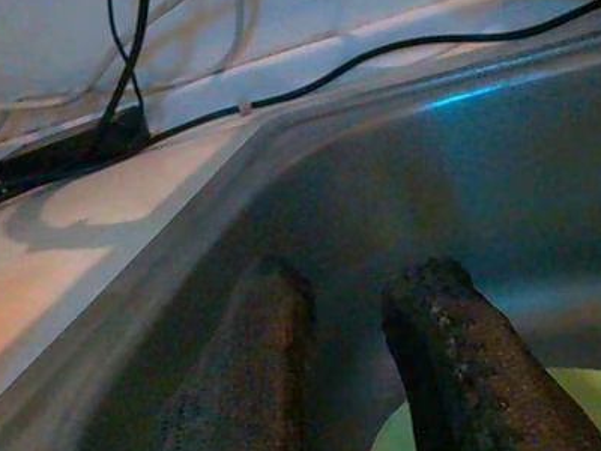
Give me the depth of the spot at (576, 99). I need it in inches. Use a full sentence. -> Looking through the camera, the spot at (576, 99) is about 14 inches away.
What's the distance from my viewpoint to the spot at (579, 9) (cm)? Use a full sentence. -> The camera sees the spot at (579, 9) at a depth of 39 centimeters.
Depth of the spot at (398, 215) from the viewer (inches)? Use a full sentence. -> In camera coordinates, the spot at (398, 215) has a depth of 15 inches.
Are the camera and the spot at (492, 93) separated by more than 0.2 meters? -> Yes.
